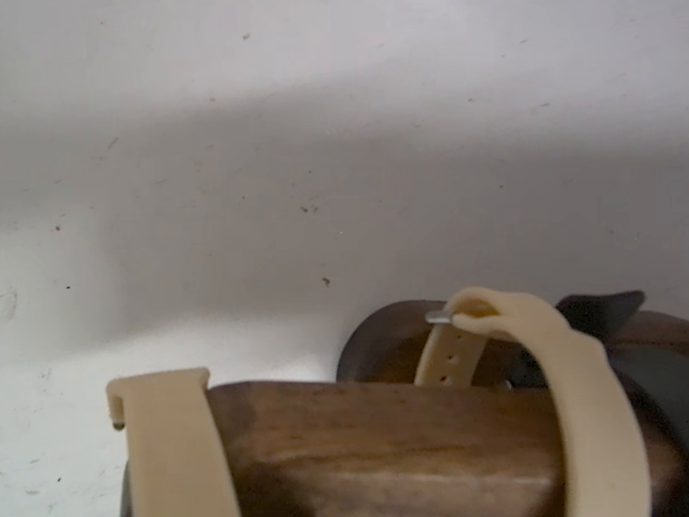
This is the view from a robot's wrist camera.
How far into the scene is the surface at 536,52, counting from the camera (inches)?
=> 7.5 inches.
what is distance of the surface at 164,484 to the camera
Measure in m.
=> 0.084 meters.
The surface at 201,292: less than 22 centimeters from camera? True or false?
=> True.
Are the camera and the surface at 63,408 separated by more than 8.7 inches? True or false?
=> False.
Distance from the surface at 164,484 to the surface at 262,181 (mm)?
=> 102 millimeters.
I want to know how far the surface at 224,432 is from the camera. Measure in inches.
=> 3.7 inches.
